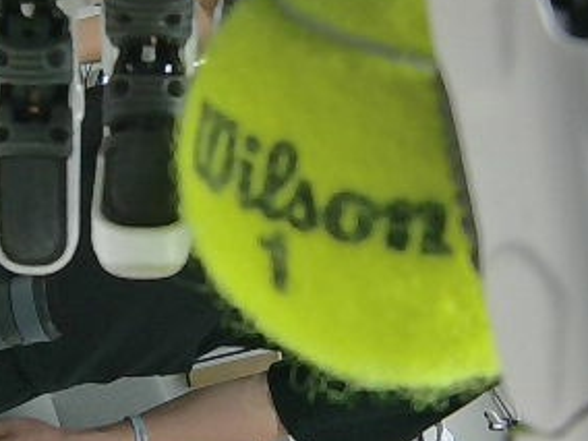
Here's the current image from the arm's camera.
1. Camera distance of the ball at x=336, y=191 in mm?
107 mm.
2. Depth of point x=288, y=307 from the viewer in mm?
121 mm.
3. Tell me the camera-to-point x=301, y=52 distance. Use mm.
103 mm.
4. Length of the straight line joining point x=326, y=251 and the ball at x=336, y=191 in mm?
9 mm.
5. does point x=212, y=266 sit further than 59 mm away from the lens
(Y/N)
Y.
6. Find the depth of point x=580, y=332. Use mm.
87 mm.
